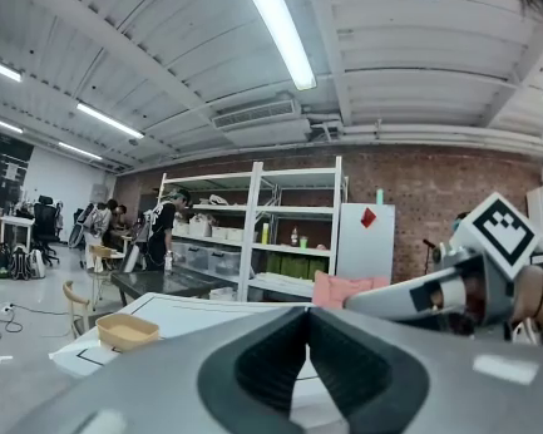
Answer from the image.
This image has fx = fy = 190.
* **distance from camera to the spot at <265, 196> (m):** 2.92
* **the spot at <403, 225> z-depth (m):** 2.04
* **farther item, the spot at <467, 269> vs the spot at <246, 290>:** spot at <246, 290>
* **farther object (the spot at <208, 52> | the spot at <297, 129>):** spot at <297, 129>
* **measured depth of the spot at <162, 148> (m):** 4.26
